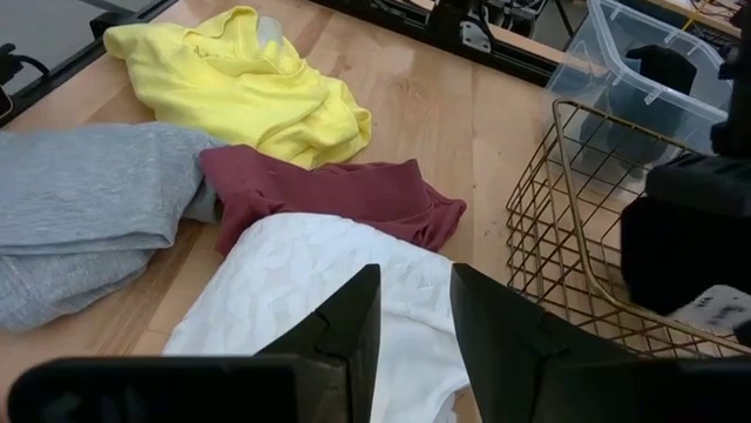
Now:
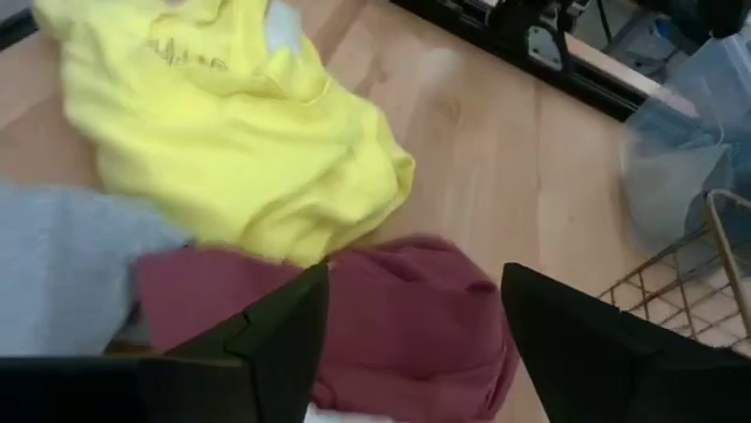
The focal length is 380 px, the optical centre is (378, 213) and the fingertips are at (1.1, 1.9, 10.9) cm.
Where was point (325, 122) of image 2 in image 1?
[303, 87]
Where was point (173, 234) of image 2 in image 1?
[218, 143]
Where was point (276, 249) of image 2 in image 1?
[280, 156]
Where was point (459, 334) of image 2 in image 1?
[399, 193]
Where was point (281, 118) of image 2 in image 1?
[274, 85]
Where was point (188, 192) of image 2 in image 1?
[222, 124]
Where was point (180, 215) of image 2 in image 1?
[220, 136]
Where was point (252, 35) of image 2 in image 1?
[249, 39]
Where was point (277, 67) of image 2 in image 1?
[269, 52]
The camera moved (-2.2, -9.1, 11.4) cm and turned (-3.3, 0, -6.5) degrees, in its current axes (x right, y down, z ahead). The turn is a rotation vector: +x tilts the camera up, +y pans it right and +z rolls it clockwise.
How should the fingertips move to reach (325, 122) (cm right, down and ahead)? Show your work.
Match in image 1: (303, 87)
Lens distortion: small
Corrected for the turn = (303, 87) rotated by (3.3, 0, 6.5) degrees = (318, 54)
Parallax in y = 54 - 122 = -68 px
Pixels from centre = 54 - 213 = -159 px
Depth = (focal length · move down - pixels from centre · move ahead) / parallax = (380 · (-9.1) - (-159) · 11.4) / (-68) = (-3458 - (-1812.6)) / (-68) = -1645.4 / (-68) = 24.2 cm
Right of the camera = (x - centre x) · depth / focal length = (325 - 378) · 24.2 / 380 = -3.4 cm
Down from the camera = (y - centre y) · depth / focal length = (122 - 213) · 24.2 / 380 = -5.8 cm
From the fingertips = (right, down, depth) - fingertips = (-3.4, -5.8, 24.2) - (1.1, 1.9, 10.9) = (-4.5, -7.7, 13.3) cm
If I closed now, would that point be between the fingertips? no
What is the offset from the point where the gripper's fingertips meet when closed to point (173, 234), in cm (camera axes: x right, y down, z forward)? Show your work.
Match in image 1: (218, 143)
Lens distortion: small
Corrected for the turn = (218, 143) rotated by (3.3, 0, 6.5) degrees = (226, 102)
Parallax in y = 102 - 234 = -132 px
Pixels from centre = 102 - 213 = -111 px
Depth = (focal length · move down - pixels from centre · move ahead) / parallax = (380 · (-9.1) - (-111) · 11.4) / (-132) = (-3458 - (-1265.4)) / (-132) = -2192.6 / (-132) = 16.6 cm
Right of the camera = (x - centre x) · depth / focal length = (173 - 378) · 16.6 / 380 = -9.0 cm
Down from the camera = (y - centre y) · depth / focal length = (234 - 213) · 16.6 / 380 = 0.9 cm
From the fingertips = (right, down, depth) - fingertips = (-9.0, 0.9, 16.6) - (1.1, 1.9, 10.9) = (-10.1, -1.0, 5.7) cm
If I closed now, would that point be between the fingertips? no
